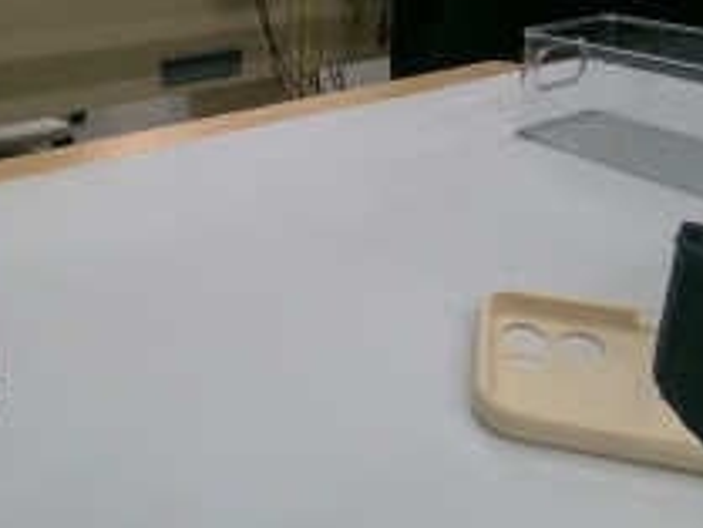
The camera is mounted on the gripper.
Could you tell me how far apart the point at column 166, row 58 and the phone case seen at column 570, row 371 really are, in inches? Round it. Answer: 57 in.
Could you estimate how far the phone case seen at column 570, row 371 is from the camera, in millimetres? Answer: 289 mm.
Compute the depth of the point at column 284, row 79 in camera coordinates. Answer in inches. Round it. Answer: 69 in.
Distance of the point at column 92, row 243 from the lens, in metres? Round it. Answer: 0.36 m.
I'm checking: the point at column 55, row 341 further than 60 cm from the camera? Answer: No.
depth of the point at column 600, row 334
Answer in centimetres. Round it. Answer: 31 cm.
